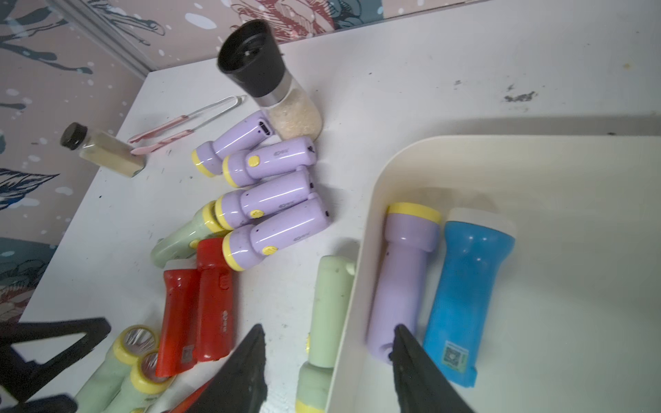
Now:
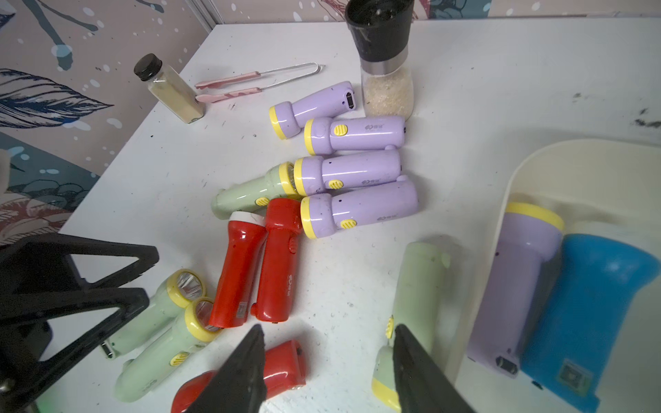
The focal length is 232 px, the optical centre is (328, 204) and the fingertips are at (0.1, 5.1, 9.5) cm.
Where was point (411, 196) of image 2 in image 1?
[317, 212]
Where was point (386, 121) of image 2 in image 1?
[290, 145]
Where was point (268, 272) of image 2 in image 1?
[203, 313]
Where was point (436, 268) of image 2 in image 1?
[341, 278]
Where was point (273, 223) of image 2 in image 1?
[203, 264]
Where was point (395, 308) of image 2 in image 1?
[311, 324]
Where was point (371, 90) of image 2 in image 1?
[272, 118]
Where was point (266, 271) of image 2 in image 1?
[202, 312]
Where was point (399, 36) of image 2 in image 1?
[272, 69]
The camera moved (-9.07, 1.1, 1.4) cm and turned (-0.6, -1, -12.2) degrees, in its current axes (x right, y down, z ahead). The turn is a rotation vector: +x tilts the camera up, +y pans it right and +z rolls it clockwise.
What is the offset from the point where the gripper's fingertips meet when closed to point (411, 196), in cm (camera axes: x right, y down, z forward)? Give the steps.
In image 1: (317, 212)
Lens distortion: small
Corrected for the turn = (317, 212) rotated by (0.6, 1, 12.2) degrees = (320, 208)
Disparity in x = 320 - 411 = -91 px
Pixels from centre = 320 - 328 = -8 px
Depth = (focal length × move right - pixels from centre × move ahead) / disparity = (232 × (-9.07) - (-8) × 1.4) / (-91) = (-2104.24 - (-11.2)) / (-91) = -2093.04 / (-91) = 23.0 cm
Right of the camera = (x - centre x) × depth / focal length = (411 - 328) × 23.0 / 232 = 8.2 cm
Down from the camera = (y - centre y) × depth / focal length = (196 - 204) × 23.0 / 232 = -0.8 cm
From the fingertips = (right, down, depth) - fingertips = (8.2, -0.8, 23.0) - (0.1, 5.1, 9.5) = (8.1, -5.9, 13.5) cm
Would the fingertips close on that exact spot? no
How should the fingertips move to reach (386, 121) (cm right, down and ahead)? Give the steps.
In image 1: (290, 145)
Lens distortion: small
Corrected for the turn = (290, 145) rotated by (0.6, 1, 12.2) degrees = (308, 136)
Disparity in x = 308 - 386 = -78 px
Pixels from centre = 308 - 328 = -20 px
Depth = (focal length × move right - pixels from centre × move ahead) / disparity = (232 × (-9.07) - (-20) × 1.4) / (-78) = (-2104.24 - (-28)) / (-78) = -2076.24 / (-78) = 26.6 cm
Right of the camera ≈ 6.6 cm
Down from the camera ≈ -8.8 cm
From the fingertips = (right, down, depth) - fingertips = (6.6, -8.8, 26.6) - (0.1, 5.1, 9.5) = (6.5, -13.9, 17.1) cm
Would the fingertips close on that exact spot? no
